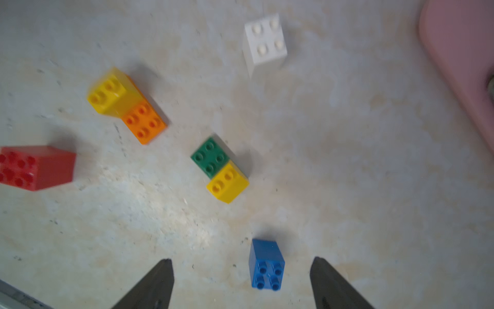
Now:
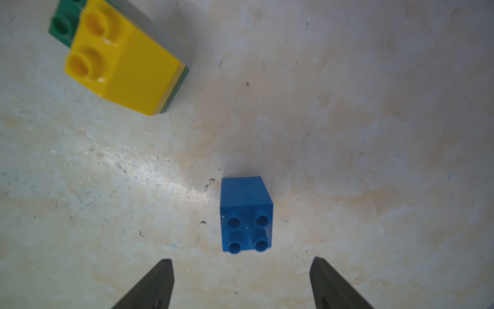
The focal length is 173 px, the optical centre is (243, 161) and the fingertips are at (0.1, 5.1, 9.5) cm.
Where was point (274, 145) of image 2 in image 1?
[287, 223]
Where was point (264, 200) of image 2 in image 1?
[280, 259]
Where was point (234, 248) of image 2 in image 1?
[260, 286]
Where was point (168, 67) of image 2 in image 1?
[243, 184]
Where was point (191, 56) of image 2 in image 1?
[249, 172]
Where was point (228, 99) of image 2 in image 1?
[265, 196]
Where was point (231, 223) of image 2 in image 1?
[261, 270]
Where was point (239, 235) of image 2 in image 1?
[263, 278]
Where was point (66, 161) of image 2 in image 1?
[167, 213]
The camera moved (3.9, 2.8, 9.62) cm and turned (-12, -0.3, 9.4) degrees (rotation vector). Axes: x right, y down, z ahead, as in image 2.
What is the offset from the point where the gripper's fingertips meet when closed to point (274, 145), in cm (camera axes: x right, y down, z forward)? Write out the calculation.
Match in image 1: (287, 223)
Lens distortion: small, but non-square pixels can throw off triangulation
Depth by eye ≈ 12.8 cm
Right of the camera = (x − centre x) × depth / focal length = (274 − 243) × 12.8 / 173 = 2.3 cm
Down from the camera = (y − centre y) × depth / focal length = (145 − 161) × 12.8 / 173 = -1.2 cm
From the fingertips = (right, down, depth) − fingertips = (2.3, -1.2, 12.8) − (0.1, 5.1, 9.5) = (2.2, -6.3, 3.3) cm
Is that point where the fingertips would close? no
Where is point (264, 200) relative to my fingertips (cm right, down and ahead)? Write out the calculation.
Match in image 1: (280, 259)
Lens distortion: small
With the camera's turn undone = (280, 259) rotated by (12, 0.3, -9.4) degrees = (289, 209)
Shift in x = 289 − 264 = 25 px
Pixels from centre = 289 − 243 = 46 px
Depth = (focal length × move right − pixels from centre × move ahead) / shift = (173 × 3.9 − 46 × 9.62) / 25 = (674.7 − 442.52) / 25 = 232.18 / 25 = 9.3 cm
Right of the camera = (x − centre x) × depth / focal length = (264 − 243) × 9.3 / 173 = 1.1 cm
Down from the camera = (y − centre y) × depth / focal length = (200 − 161) × 9.3 / 173 = 2.1 cm
From the fingertips = (right, down, depth) − fingertips = (1.1, 2.1, 9.3) − (0.1, 5.1, 9.5) = (1.0, -3.0, -0.2) cm
Is that point where the fingertips would close? no
